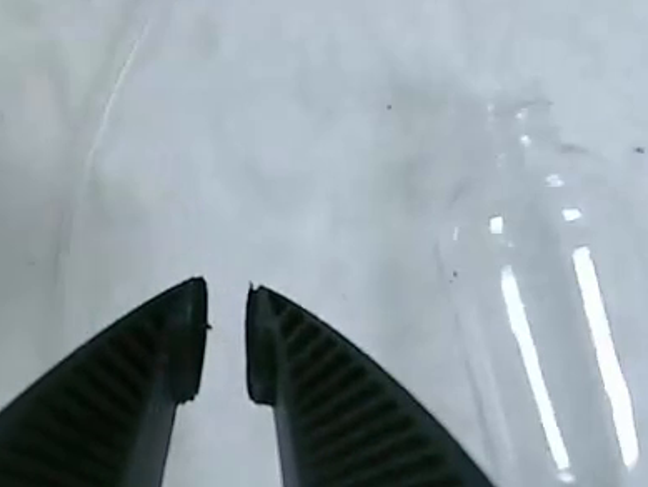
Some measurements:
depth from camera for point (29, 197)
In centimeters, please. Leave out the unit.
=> 19.3
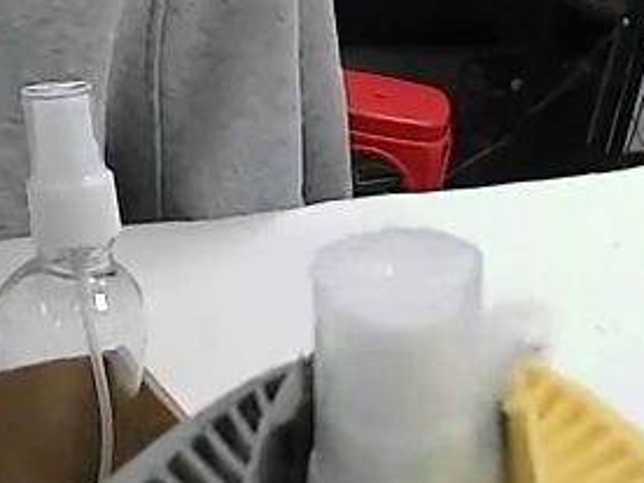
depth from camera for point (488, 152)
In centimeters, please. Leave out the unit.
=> 229.9
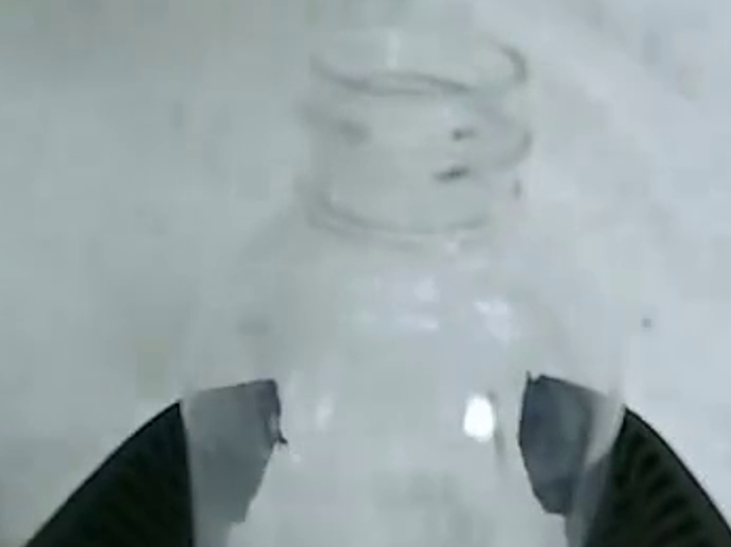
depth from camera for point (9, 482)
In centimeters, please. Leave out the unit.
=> 20.5
